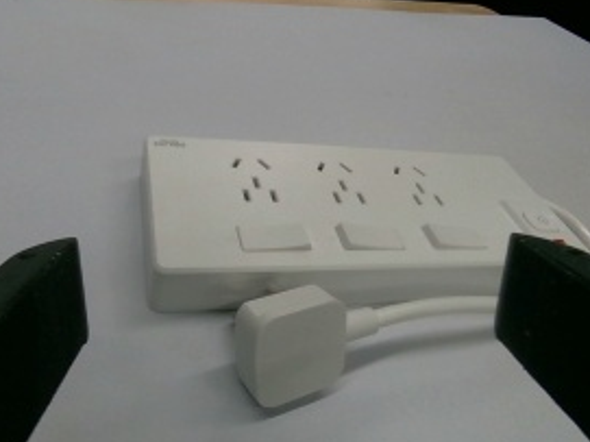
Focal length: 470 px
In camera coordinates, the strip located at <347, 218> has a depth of 9 inches.
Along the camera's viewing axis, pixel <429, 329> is 8 inches out.
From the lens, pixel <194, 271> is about 7 inches away.
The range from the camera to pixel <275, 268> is 7 inches.
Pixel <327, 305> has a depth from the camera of 6 inches.
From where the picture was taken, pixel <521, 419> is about 8 inches away.
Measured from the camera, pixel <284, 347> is 6 inches away.
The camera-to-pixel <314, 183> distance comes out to 9 inches.
